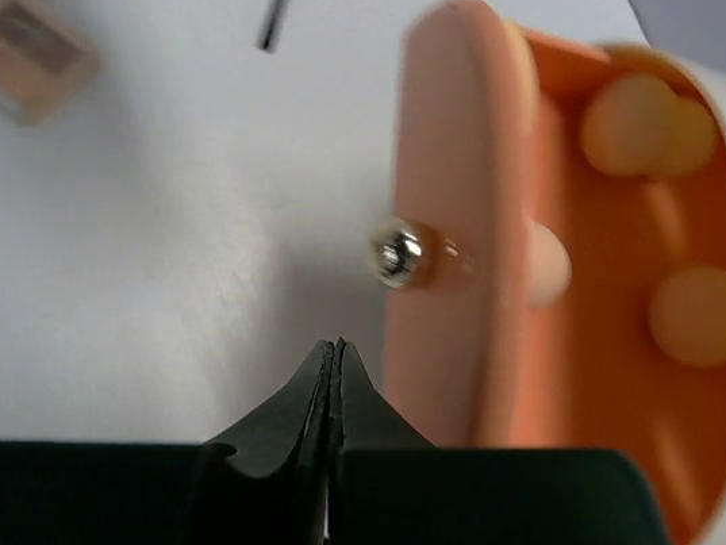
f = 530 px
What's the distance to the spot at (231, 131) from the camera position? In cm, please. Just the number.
37.2
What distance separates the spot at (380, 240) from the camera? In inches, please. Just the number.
6.4
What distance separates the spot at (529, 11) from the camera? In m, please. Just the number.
0.485
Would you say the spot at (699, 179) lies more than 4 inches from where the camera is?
Yes.
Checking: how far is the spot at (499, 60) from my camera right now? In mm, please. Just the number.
145
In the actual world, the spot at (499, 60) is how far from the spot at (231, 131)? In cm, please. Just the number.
26.4
